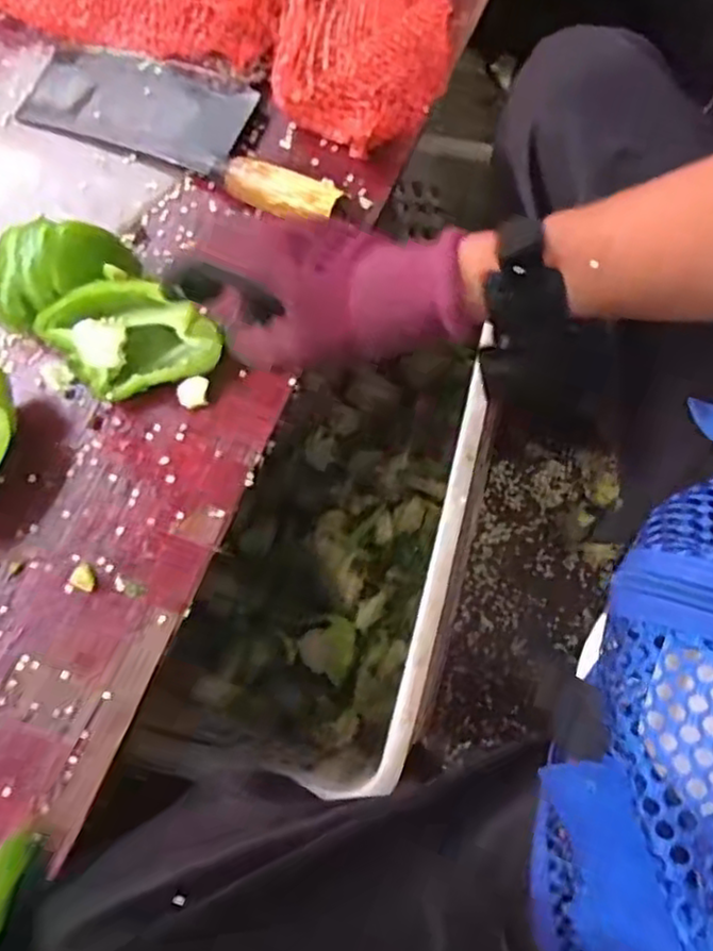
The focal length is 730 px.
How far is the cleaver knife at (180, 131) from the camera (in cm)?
51.5
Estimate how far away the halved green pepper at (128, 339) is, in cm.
46.8
